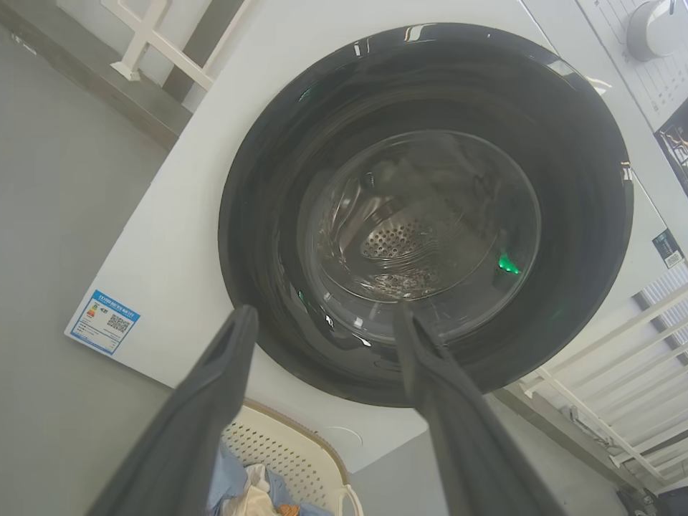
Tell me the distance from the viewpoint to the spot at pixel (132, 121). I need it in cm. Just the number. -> 110.7
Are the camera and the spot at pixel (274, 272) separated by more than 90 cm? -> nope
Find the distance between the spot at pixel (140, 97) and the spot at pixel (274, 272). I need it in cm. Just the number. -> 101.0
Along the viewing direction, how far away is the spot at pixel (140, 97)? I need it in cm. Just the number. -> 109.9
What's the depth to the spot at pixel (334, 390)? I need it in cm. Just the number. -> 50.7
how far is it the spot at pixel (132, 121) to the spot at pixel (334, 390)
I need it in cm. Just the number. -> 108.8
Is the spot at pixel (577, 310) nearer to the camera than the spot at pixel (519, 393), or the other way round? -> spot at pixel (577, 310)
